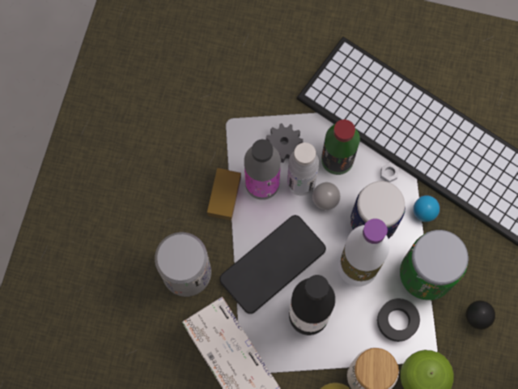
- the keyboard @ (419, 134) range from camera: 1.48 m.
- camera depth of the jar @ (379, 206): 1.36 m.
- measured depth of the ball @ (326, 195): 1.42 m.
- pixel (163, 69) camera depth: 1.53 m.
